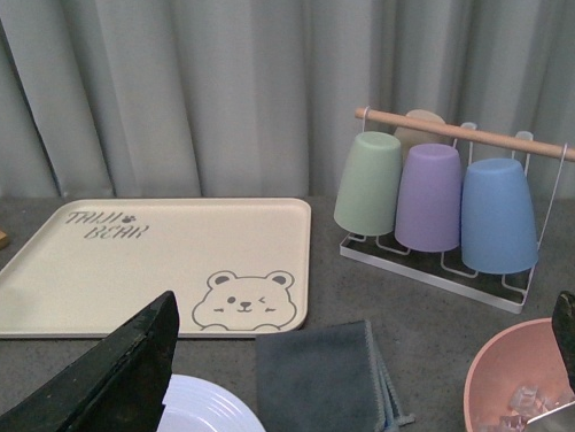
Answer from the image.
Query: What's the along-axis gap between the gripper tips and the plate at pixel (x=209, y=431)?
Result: 0.15 m
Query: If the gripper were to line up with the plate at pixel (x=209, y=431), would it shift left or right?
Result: left
